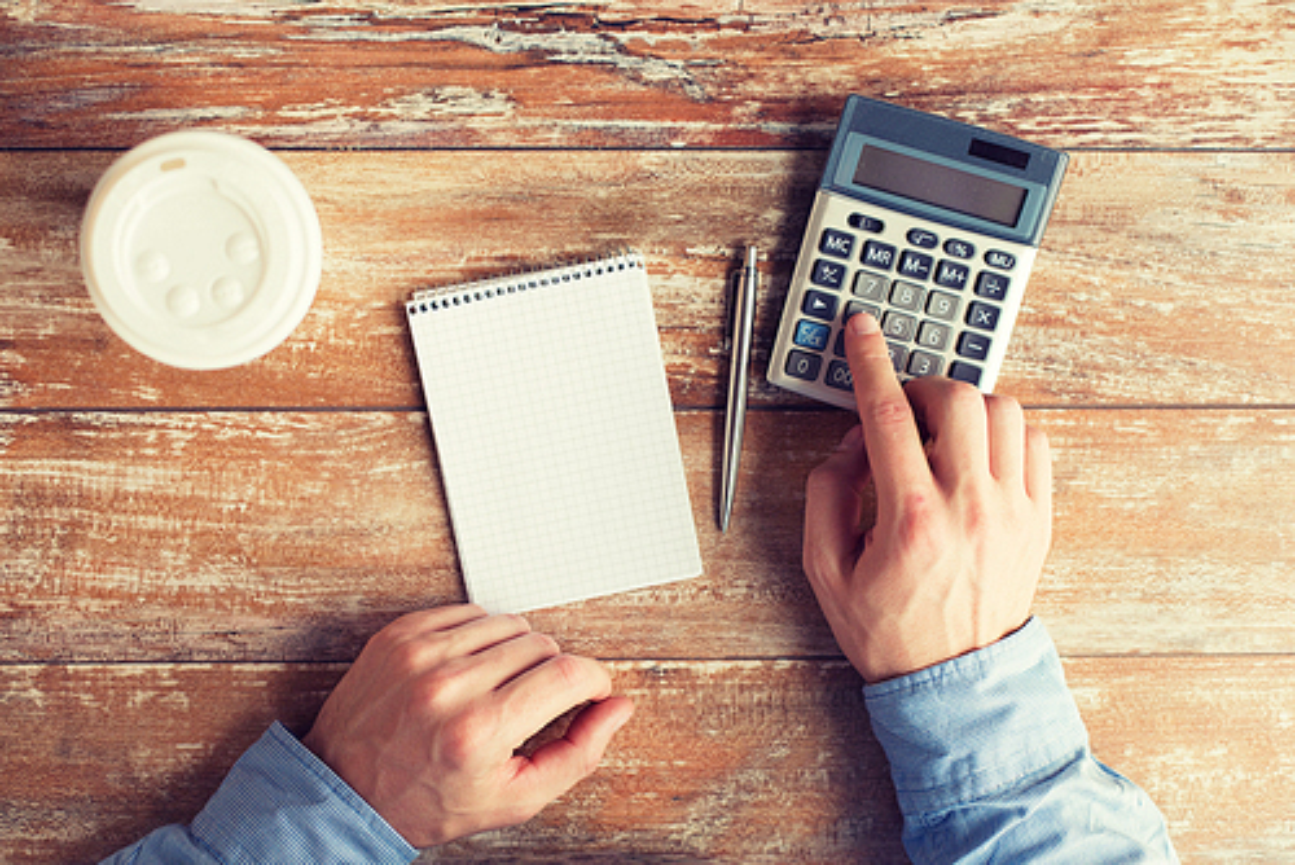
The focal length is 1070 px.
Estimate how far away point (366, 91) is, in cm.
47.0
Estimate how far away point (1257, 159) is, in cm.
48.2
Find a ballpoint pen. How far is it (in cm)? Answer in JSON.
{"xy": [739, 381], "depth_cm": 47.3}
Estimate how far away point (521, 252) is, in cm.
47.8
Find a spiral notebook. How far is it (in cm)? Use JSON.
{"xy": [555, 433], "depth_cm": 48.1}
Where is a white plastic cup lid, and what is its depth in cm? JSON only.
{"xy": [200, 249], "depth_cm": 41.4}
